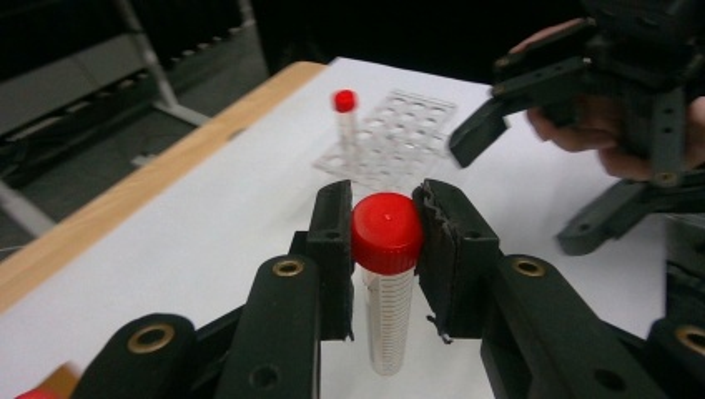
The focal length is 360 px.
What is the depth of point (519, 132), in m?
0.46
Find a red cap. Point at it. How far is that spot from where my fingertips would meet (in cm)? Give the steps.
Where the fingertips would meet: at (383, 224), depth ≈ 11.4 cm
Red cap: at (388, 235), depth ≈ 9.0 cm
Forward = object depth - fingertip depth = 9.0 - 11.4 = -2.4 cm
Right of the fingertips ≈ -0.1 cm
Down from the fingertips ≈ 0.1 cm
Distance = √(forward² + right² + down²) = √((-2.4)² + (-0.1)² + 0.1²) = 2.4 cm
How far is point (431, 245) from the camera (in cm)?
8.8
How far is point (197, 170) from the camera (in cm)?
45.9
